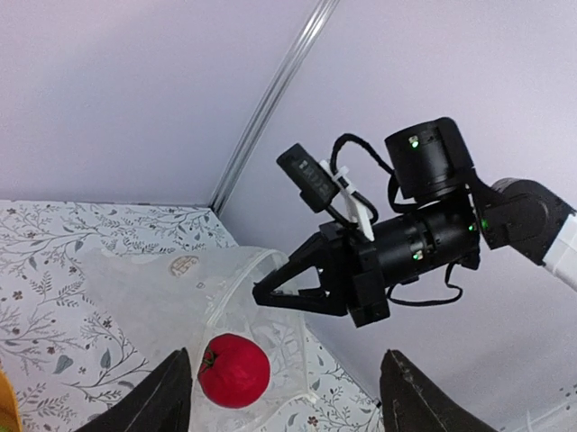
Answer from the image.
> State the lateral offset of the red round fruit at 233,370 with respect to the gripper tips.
4.9 cm to the left.
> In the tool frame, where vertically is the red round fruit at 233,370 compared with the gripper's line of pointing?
15.8 cm down.
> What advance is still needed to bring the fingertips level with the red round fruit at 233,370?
10.8 cm.
